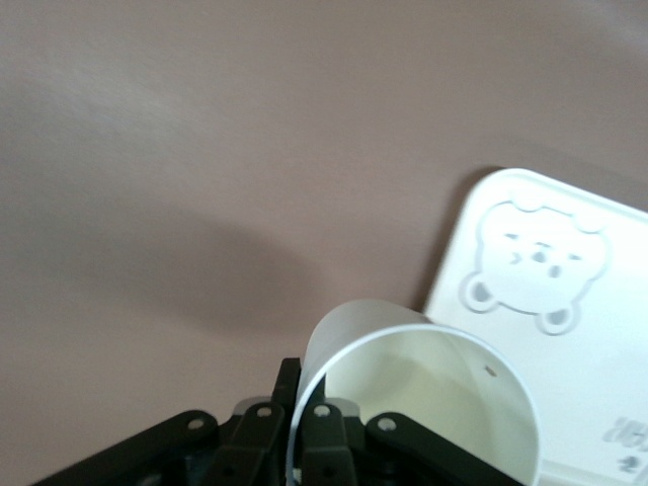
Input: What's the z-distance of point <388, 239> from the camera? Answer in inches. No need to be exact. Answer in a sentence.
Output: Its depth is about 11 inches.
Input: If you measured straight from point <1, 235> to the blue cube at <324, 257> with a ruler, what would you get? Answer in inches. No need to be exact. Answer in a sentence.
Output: I can't find the blue cube in this picture.
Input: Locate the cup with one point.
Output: <426, 396>
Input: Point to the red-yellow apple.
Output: I can't find the red-yellow apple in this picture.
